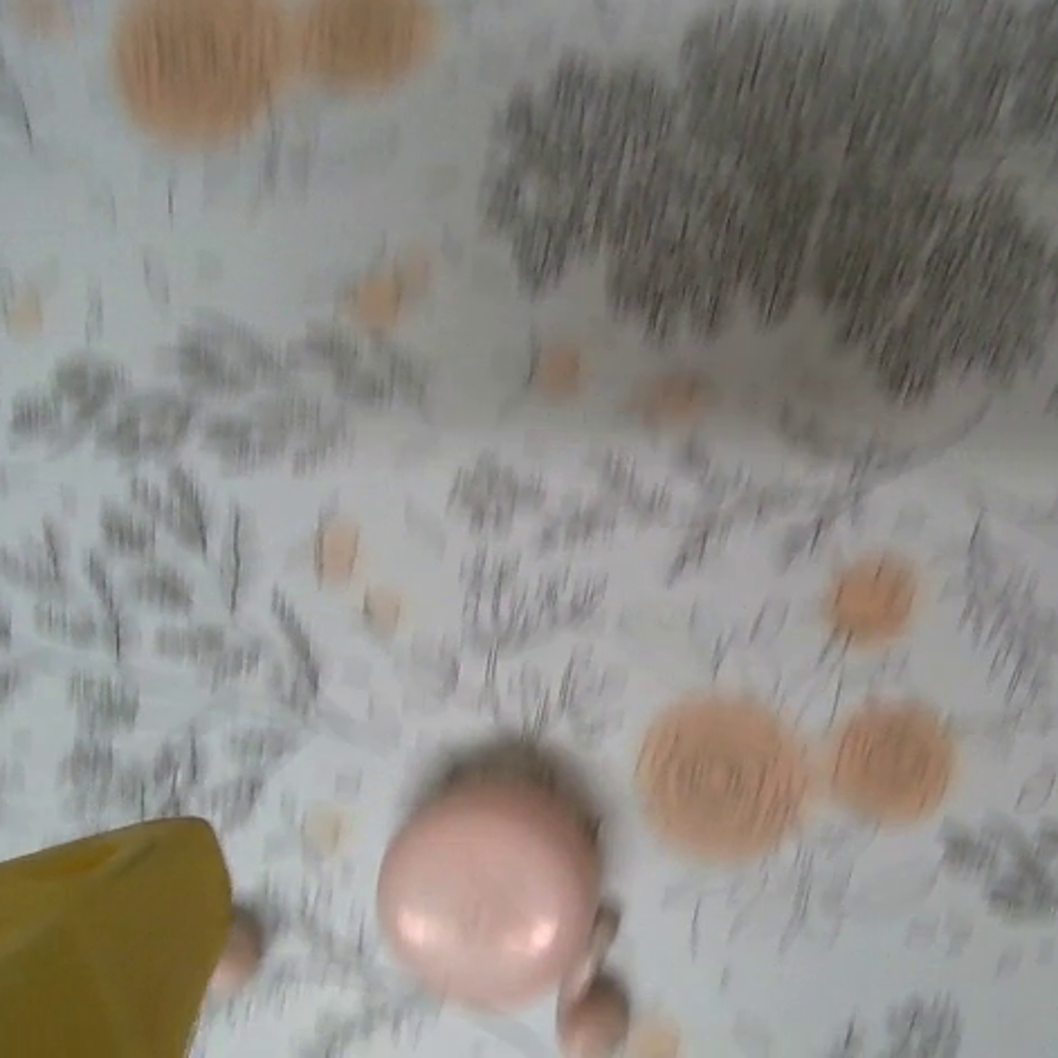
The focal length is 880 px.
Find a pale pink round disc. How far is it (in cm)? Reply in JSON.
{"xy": [490, 872], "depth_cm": 19.6}
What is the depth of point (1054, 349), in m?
0.209
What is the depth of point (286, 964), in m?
0.210
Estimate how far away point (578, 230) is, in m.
0.214
